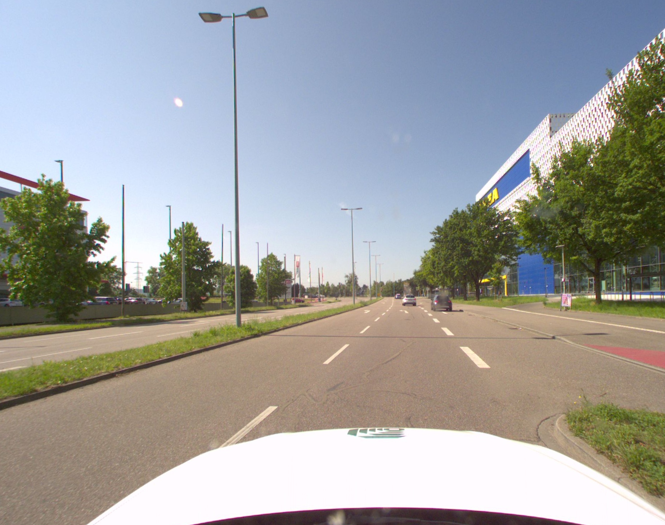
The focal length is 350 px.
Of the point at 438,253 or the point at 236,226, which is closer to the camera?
the point at 236,226

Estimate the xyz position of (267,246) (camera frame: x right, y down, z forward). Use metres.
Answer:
(-11.24, -2.67, 64.81)

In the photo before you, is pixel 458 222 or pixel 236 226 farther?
pixel 458 222

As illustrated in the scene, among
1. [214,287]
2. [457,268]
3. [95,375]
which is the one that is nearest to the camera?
[95,375]

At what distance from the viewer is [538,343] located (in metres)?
10.0

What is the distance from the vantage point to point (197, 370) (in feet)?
23.8

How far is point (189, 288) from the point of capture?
134 ft

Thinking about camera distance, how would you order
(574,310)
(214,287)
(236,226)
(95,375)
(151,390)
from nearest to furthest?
(151,390)
(95,375)
(236,226)
(574,310)
(214,287)

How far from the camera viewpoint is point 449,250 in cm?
4996

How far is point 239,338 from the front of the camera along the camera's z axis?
11.6 meters

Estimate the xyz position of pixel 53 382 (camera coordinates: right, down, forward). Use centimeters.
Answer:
(-436, 191, 592)

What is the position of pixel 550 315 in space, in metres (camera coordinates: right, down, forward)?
(13.00, 3.06, 19.21)

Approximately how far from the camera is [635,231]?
20.7 meters

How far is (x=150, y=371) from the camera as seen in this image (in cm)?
713

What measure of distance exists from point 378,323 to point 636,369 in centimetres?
1197

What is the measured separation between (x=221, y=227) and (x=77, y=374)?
4386 centimetres

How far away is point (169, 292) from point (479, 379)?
131 ft

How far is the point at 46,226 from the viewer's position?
2560 cm

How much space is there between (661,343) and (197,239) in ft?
136

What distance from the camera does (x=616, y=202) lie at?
18757 mm

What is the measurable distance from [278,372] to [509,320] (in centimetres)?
1519

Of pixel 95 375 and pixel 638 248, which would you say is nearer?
pixel 95 375

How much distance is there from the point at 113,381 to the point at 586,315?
21422mm
